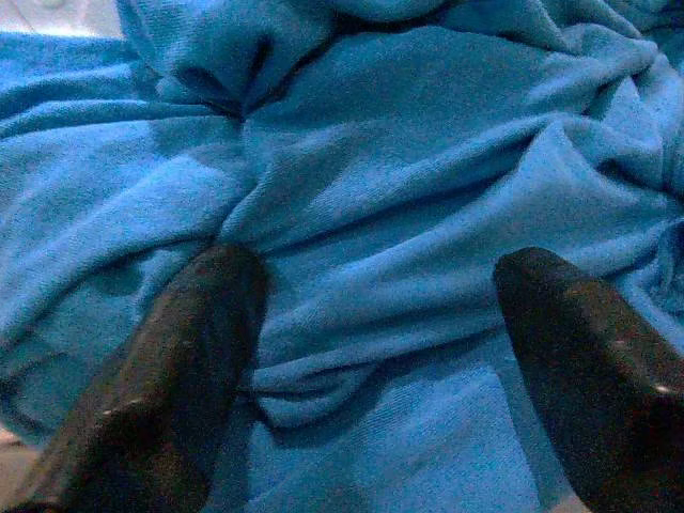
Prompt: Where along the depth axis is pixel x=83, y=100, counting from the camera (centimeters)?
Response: 10.9 centimeters

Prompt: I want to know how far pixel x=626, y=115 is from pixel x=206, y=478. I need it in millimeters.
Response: 122 millimeters

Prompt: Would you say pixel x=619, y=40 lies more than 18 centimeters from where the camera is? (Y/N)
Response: N

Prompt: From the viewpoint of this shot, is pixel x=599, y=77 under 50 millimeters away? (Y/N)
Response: N

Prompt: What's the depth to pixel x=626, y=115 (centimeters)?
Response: 10.8 centimeters

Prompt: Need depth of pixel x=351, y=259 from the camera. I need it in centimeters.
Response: 10.5 centimeters

